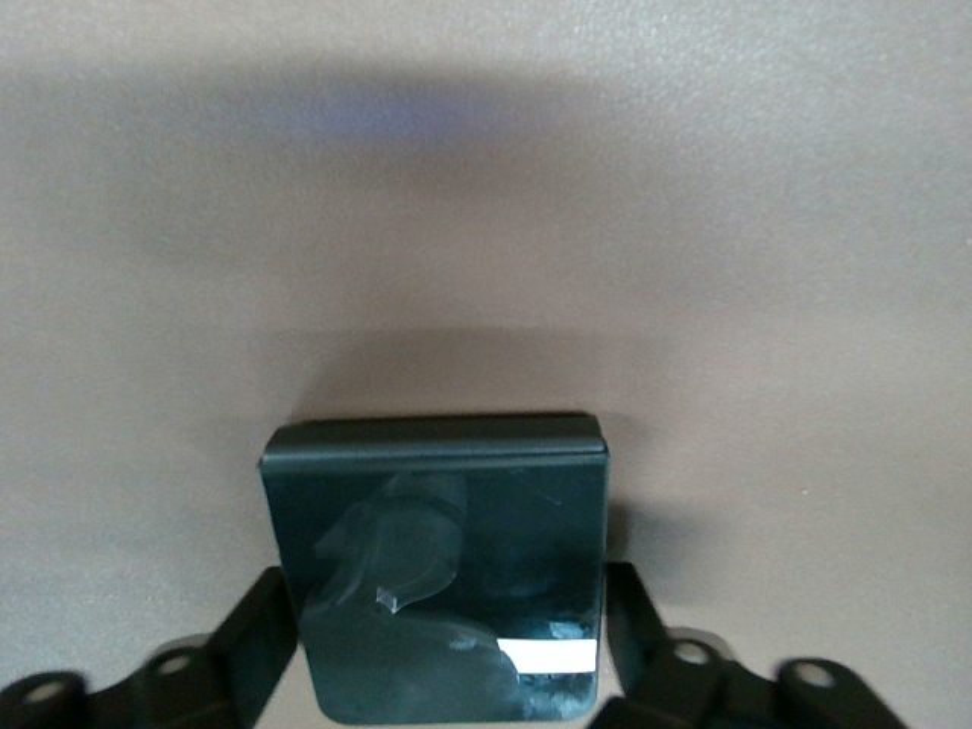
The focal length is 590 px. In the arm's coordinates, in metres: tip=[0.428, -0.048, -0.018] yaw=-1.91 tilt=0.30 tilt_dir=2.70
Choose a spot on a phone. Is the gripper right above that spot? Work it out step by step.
Phone: at (441, 562)
Where the gripper would land: (451, 580)
Gap right in the image ≈ 0.001 m
Gap up in the image ≈ 0.031 m
Image right, in the arm's axes = (cos(yaw), sin(yaw)) = (cos(-1.91), sin(-1.91)) = (-0.333, -0.943)
Image up, in the arm's axes = (-sin(yaw), cos(yaw)) = (0.943, -0.333)
Move = gap right × image right + gap up × image up = 0.001 × (-0.333, -0.943) + 0.031 × (0.943, -0.333) = (0.029, -0.011) m
Target = tip + move = (0.428, -0.048) + (0.029, -0.011) = (0.457, -0.059) m
Distance to move = √(0.029² + (-0.011)²) = 0.031 m
Lined up (within 0.02 m)? 0.031 ≥ 0.02, so no
